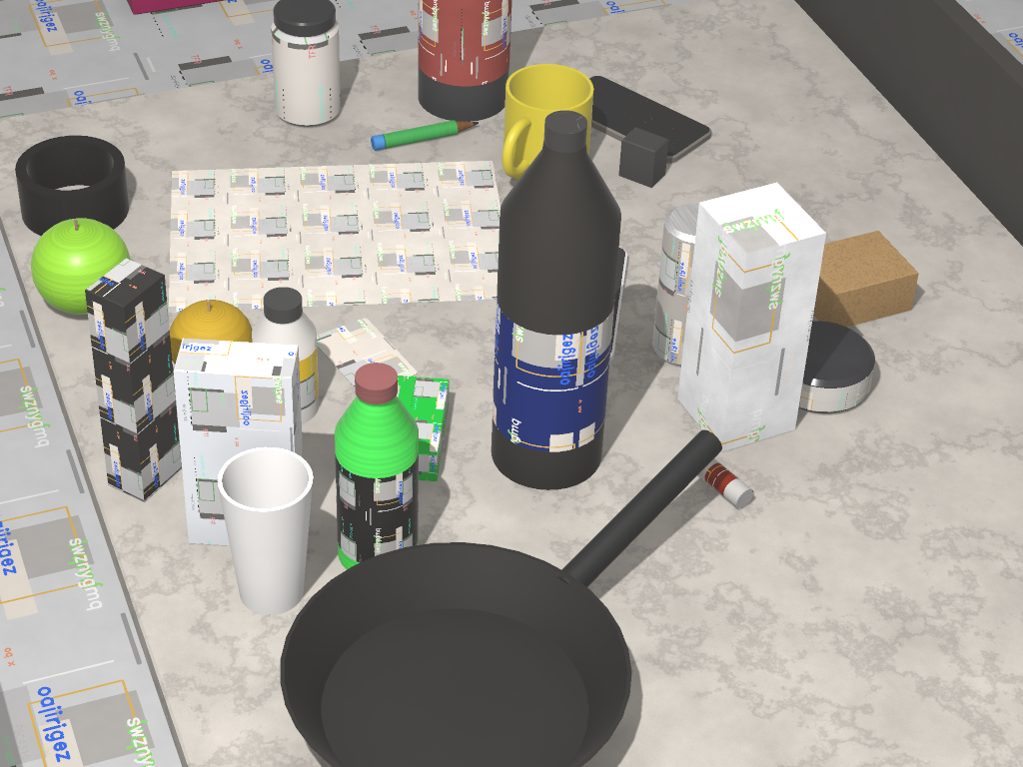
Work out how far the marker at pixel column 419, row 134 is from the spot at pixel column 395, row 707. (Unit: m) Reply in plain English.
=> The actual distance between the marker at pixel column 419, row 134 and the spot at pixel column 395, row 707 is close to 0.7m.
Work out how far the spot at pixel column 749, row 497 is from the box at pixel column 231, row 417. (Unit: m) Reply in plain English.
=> The actual distance between the spot at pixel column 749, row 497 and the box at pixel column 231, row 417 is close to 0.4m.
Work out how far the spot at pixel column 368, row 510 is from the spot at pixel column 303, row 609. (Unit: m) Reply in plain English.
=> The actual distance between the spot at pixel column 368, row 510 and the spot at pixel column 303, row 609 is close to 0.1m.
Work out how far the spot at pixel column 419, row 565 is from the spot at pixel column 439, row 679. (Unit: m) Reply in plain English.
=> The actual distance between the spot at pixel column 419, row 565 and the spot at pixel column 439, row 679 is close to 0.1m.
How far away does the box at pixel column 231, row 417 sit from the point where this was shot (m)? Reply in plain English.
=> In camera coordinates, the box at pixel column 231, row 417 has a depth of 1.5m.
